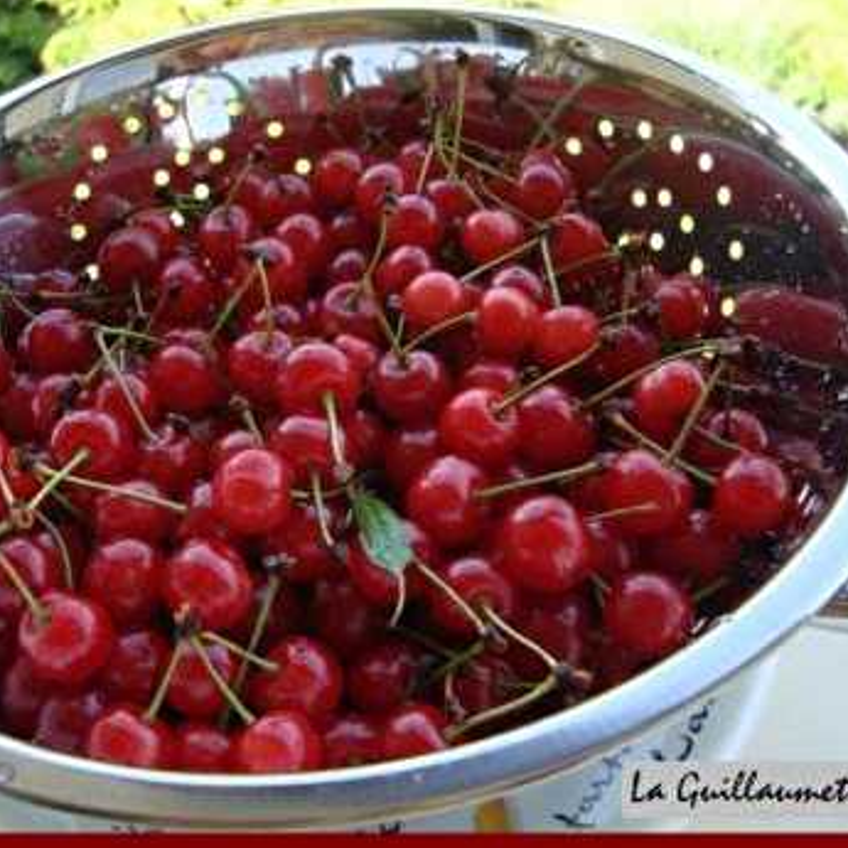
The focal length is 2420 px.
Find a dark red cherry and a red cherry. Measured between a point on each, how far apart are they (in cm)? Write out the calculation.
Dark red cherry: pixel (544, 544), depth: about 48.3 cm
Red cherry: pixel (67, 637), depth: about 47.4 cm
Offset in the image plane: about 9.6 cm
Depth offset = 48.3 - 47.4 = 0.9 cm
Total distance = sqrt(offset in the image plane^2 + depth offset^2) = sqrt(9.6^2 + 0.9^2) = 9.6 cm
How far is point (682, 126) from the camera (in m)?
0.57
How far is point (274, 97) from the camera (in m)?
0.61
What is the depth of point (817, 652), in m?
0.58
